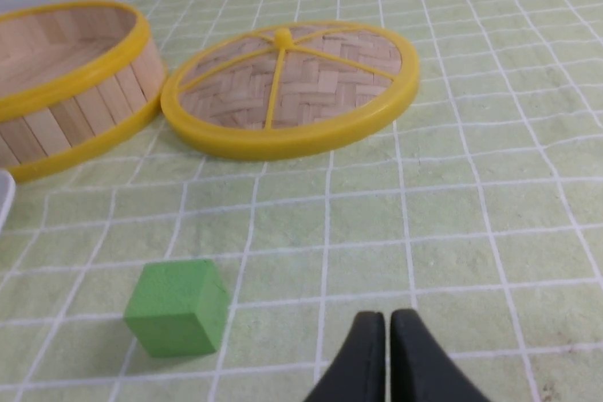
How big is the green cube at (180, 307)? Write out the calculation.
True size ≈ 5.1 cm
Endpoints: (125, 311), (228, 305)
Size in the image = √((228 − 125)² + (311 − 305)²) = 103 px
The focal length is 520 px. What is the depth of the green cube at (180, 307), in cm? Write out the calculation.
Depth = focal length × true size ÷ size in the image = 520 × 5.1 ÷ 103 = 25.7 cm
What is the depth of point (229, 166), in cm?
38.8
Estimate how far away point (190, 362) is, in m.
0.260
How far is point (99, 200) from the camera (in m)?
0.371
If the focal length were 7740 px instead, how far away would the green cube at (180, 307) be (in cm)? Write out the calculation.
Depth = focal length × true size ÷ size in the image = 7740 × 5.1 ÷ 103 = 383.2 cm
